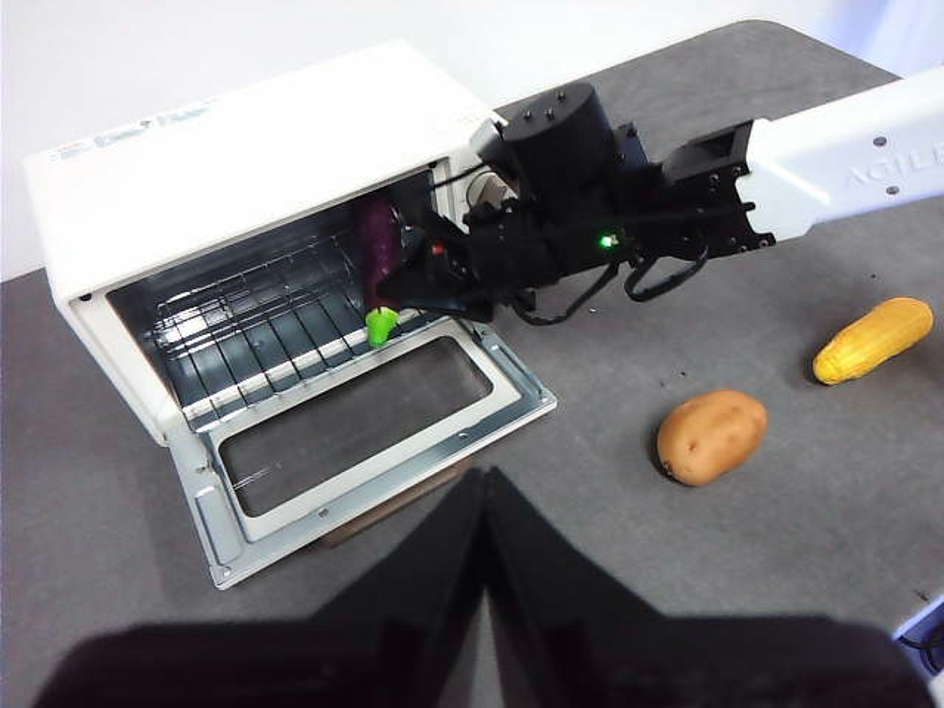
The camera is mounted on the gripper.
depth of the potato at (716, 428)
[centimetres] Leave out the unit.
51.5
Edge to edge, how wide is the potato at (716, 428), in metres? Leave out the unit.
0.060
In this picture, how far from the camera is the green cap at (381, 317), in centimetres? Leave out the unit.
55.3
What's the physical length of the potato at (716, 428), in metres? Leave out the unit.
0.093
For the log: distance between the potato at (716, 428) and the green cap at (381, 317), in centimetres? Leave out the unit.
28.0
